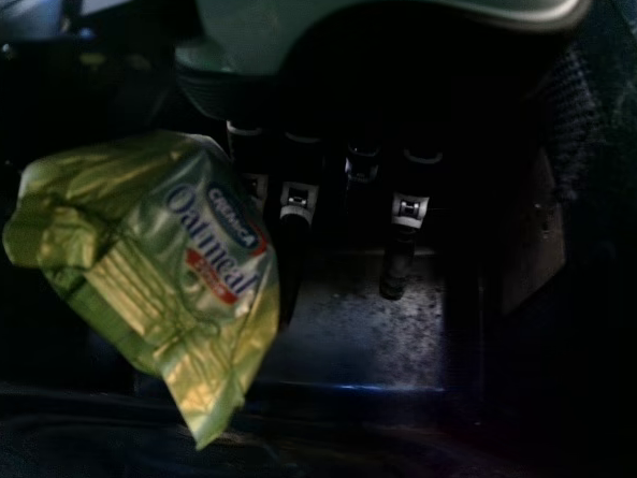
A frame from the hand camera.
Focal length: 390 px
### Tell me the distance between the camera and the surface at column 540, row 148.
14.8 centimeters

### Tell me the distance between the camera and the surface at column 631, row 163.
8.1 centimeters

### Tell me the distance between the camera and the surface at column 618, row 106.
8.3 centimeters

### Tell me the distance between the camera and the surface at column 621, row 54.
7.6 centimeters

### Tell me the distance between the camera and the surface at column 592, row 146.
10.2 centimeters

### Tell me the distance between the camera and the surface at column 361, row 342.
31.8 centimeters

### Estimate how far from the lens the surface at column 355, row 266 is.
34.1 centimeters

### For the log: distance between the surface at column 592, row 146 and the surface at column 540, row 148?
4.7 centimeters

